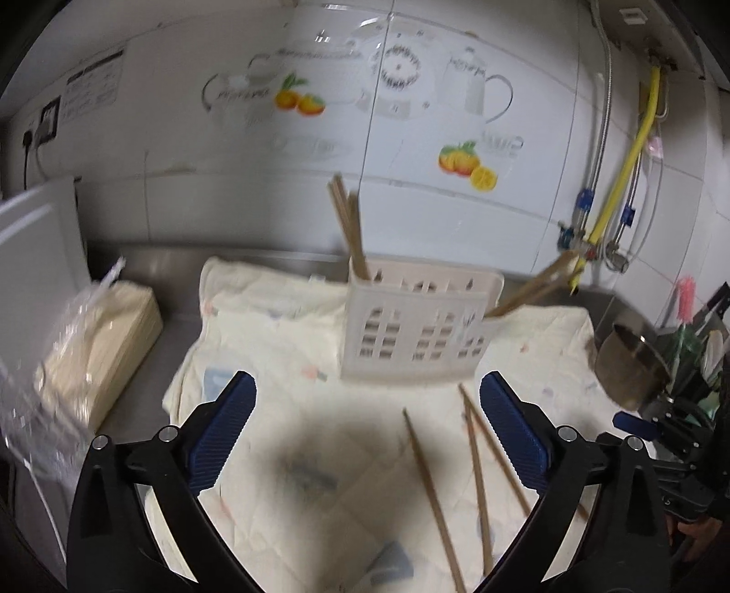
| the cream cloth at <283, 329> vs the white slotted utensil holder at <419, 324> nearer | white slotted utensil holder |
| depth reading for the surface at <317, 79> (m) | 0.273 |
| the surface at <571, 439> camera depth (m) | 0.058 |
